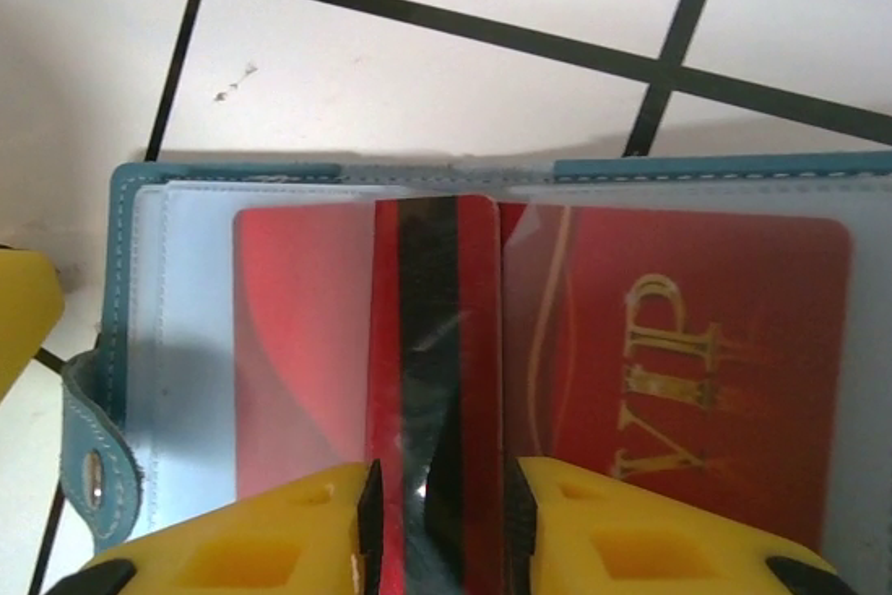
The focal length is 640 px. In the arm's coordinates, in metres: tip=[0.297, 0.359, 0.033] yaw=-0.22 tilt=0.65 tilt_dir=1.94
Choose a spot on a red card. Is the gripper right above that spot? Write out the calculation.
Red card: at (433, 301)
Going straight down, the gripper lands at: (445, 494)
Error right in the picture ≈ -0.002 m
Error up in the picture ≈ 0.027 m
Picture right, in the arm's axes = (cos(yaw), sin(yaw)) = (cos(-0.22), sin(-0.22)) = (0.976, -0.218)
Picture up, in the arm's axes = (-sin(yaw), cos(yaw)) = (0.218, 0.976)
Move = error right * picture right + error up * picture up = -0.002 * (0.976, -0.218) + 0.027 * (0.218, 0.976) = (0.004, 0.027) m
Goal = tip + move = (0.297, 0.359) + (0.004, 0.027) = (0.301, 0.386) m
Distance to move = sqrt(0.004^2 + 0.027^2) = 0.027 m
Lined up (within 0.02 m)? 0.027 >= 0.02, so no
